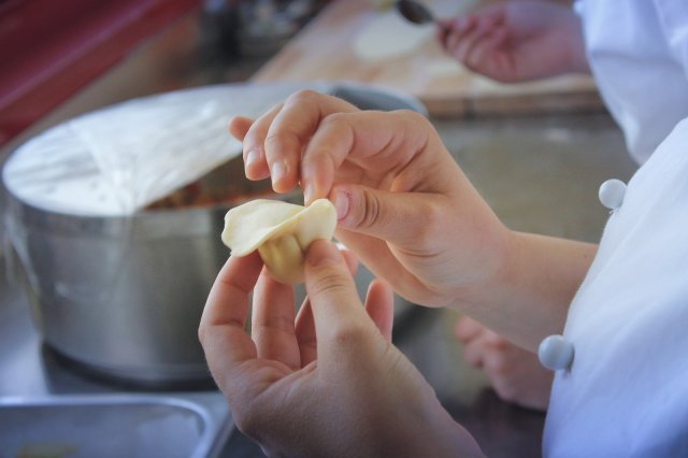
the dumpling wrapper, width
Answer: 56 millimetres
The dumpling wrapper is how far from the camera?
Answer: 609 millimetres
